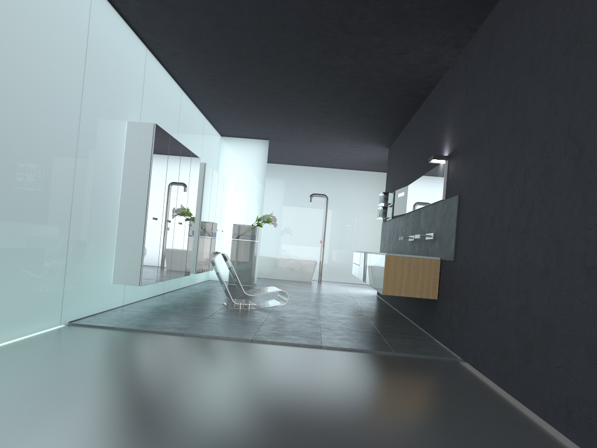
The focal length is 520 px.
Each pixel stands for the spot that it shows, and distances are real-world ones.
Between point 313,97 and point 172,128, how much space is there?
258 centimetres

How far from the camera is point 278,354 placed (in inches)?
204

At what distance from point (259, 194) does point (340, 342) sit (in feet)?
25.9

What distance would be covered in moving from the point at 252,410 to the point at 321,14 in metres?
4.60

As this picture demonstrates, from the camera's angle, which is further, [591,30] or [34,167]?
[34,167]

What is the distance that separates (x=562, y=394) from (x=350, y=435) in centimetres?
146

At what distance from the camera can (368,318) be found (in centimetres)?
848

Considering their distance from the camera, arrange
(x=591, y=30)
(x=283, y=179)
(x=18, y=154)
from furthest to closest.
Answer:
(x=283, y=179)
(x=18, y=154)
(x=591, y=30)

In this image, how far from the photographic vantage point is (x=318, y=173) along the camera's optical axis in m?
17.3

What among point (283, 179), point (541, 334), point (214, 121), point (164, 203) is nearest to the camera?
point (541, 334)

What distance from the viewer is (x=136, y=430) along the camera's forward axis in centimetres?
287

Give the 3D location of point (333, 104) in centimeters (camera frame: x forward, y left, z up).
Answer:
(973, -65, 246)

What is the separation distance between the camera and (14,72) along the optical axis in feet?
14.5

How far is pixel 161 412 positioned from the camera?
10.4 ft

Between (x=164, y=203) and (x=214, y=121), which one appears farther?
(x=214, y=121)

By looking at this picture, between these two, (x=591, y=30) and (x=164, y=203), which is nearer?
(x=591, y=30)

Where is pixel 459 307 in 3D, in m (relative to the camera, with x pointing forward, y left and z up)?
(5.89, -1.83, -0.82)

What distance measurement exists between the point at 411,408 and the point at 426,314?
391 cm

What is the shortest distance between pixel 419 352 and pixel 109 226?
4184 mm

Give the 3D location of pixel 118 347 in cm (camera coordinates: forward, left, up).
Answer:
(485, 169, -106)

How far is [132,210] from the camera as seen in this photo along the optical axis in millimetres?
6993

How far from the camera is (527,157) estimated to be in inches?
169

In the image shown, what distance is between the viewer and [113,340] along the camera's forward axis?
514 centimetres
